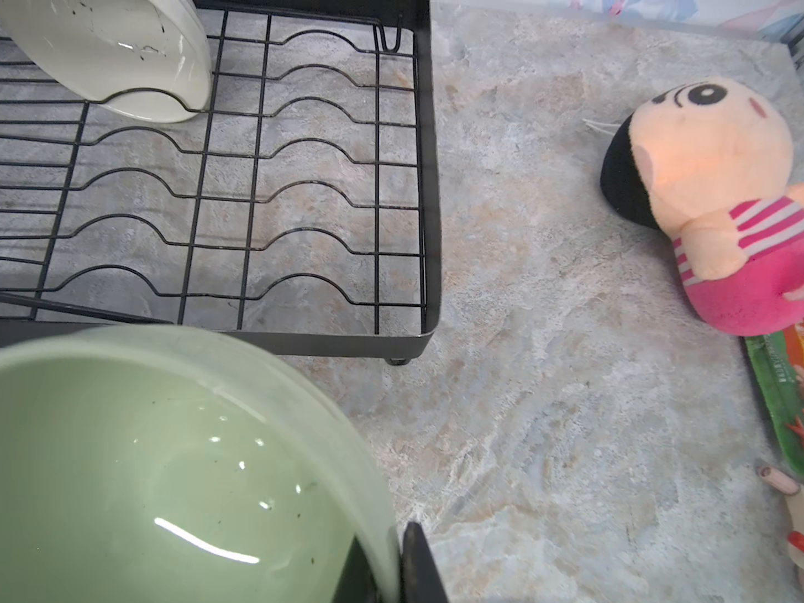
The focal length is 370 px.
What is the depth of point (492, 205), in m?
0.318
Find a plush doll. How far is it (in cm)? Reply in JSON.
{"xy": [699, 157], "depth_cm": 25.2}
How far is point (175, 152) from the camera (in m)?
0.296
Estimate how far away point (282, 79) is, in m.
0.325
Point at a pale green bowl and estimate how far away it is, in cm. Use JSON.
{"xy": [135, 491], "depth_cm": 11.5}
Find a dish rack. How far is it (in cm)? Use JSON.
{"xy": [253, 222], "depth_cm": 28.5}
